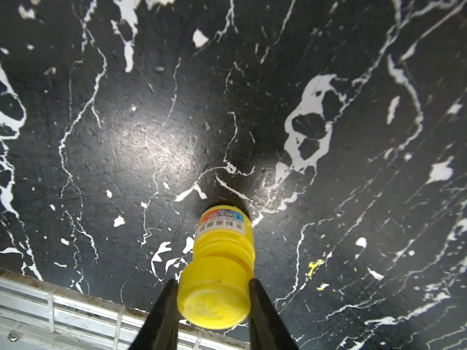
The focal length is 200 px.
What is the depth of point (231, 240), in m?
0.10
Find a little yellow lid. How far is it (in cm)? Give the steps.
Position in the image: (213, 295)
Opposite edges: (213, 256), (213, 329)
Size in pixels = 329 − 256 = 73 px
True size ≈ 2.9 cm
Depth = focal length × true size ÷ size in pixels = 200 × 2.9 ÷ 73 = 7.9 cm
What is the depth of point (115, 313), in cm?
17.4
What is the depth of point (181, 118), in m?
0.10
